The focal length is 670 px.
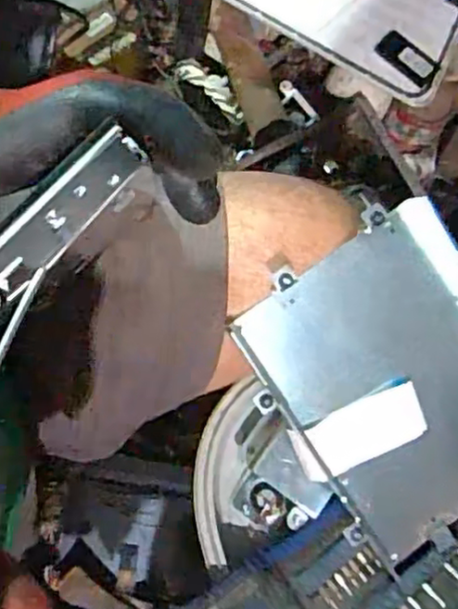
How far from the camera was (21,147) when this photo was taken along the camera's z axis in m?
0.22

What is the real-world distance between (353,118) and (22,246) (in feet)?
2.30

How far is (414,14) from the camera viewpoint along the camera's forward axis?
0.83 metres

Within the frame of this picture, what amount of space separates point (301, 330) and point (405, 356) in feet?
0.22

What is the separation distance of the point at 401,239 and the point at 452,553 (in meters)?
0.22

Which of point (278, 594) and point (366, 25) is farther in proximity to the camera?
point (366, 25)

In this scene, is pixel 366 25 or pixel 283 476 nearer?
pixel 283 476

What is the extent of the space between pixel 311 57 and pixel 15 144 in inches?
29.42

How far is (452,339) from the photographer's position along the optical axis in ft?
1.40

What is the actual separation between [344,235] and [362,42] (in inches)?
19.18

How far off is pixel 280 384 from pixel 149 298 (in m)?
0.10

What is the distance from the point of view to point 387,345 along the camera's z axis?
42.6cm

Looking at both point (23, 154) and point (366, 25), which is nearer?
point (23, 154)

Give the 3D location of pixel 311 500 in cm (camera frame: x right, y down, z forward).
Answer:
(5.1, 12.8, 44.9)

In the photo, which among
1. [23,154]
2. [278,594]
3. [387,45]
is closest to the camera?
[23,154]

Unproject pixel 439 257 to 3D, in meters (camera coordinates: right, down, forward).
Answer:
(0.124, -0.028, 0.417)

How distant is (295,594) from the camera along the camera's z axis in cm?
44.8

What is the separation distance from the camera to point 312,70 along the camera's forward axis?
0.90 meters

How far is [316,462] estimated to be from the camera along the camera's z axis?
427mm

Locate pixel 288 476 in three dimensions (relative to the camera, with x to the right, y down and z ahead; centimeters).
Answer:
(3.7, 11.4, 45.4)

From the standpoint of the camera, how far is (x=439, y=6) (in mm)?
843

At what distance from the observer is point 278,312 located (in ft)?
1.34

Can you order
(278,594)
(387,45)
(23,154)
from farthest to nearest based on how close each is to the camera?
(387,45), (278,594), (23,154)
